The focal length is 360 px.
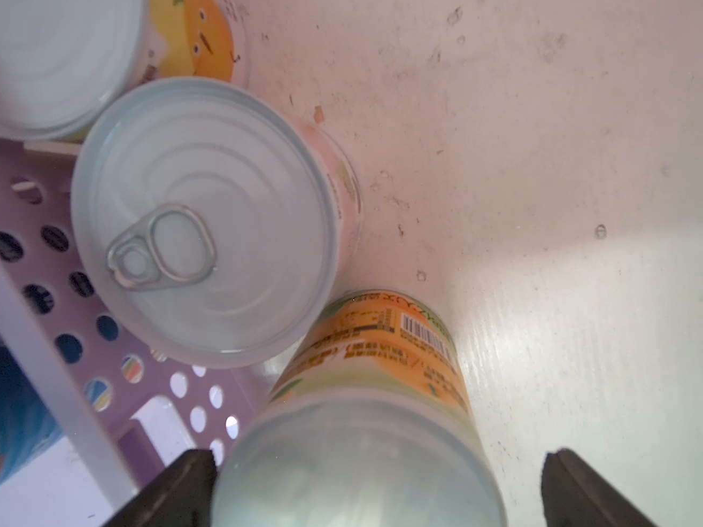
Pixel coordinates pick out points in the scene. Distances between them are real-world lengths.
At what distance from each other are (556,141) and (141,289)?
0.515 ft

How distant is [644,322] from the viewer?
0.483 feet

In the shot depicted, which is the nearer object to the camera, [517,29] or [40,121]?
[40,121]

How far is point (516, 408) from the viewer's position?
16.5 centimetres

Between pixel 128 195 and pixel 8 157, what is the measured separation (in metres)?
0.043

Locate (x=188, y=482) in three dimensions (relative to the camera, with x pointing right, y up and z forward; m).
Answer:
(-0.038, -0.049, 0.090)

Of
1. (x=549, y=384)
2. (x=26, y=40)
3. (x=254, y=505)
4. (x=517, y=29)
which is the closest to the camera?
(x=254, y=505)

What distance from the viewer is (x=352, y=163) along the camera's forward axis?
0.505 ft

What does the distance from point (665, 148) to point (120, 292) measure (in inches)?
7.96

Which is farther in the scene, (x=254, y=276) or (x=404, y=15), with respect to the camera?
(x=404, y=15)

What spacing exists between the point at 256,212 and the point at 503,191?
10.1cm

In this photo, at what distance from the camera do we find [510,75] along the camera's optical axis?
13.7cm

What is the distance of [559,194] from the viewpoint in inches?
5.62

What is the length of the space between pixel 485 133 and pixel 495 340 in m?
0.085

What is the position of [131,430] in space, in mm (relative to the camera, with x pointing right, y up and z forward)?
(-62, -44, 109)

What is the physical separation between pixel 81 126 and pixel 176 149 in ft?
0.085

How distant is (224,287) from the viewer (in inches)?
4.33

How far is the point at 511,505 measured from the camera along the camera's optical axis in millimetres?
177

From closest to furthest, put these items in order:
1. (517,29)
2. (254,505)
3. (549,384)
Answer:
(254,505), (517,29), (549,384)

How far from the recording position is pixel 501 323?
0.158 m

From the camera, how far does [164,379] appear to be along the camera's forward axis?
13.7 centimetres

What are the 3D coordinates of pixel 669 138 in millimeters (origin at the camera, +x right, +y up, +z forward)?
(128, 47, 132)

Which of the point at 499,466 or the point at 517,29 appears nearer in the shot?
the point at 517,29
